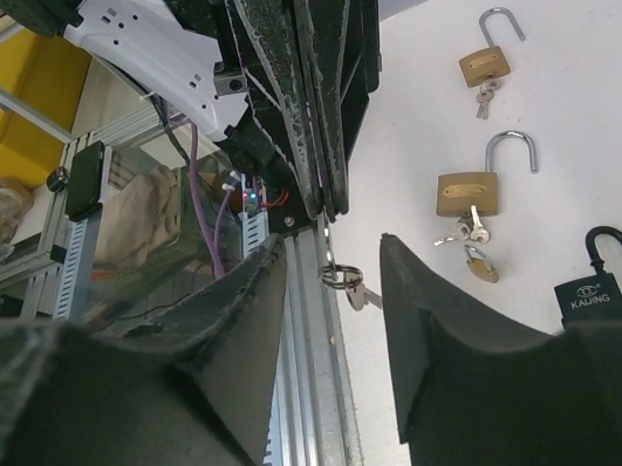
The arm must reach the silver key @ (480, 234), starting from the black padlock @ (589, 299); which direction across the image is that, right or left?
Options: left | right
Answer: left
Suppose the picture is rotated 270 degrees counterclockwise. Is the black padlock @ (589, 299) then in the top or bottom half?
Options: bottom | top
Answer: bottom
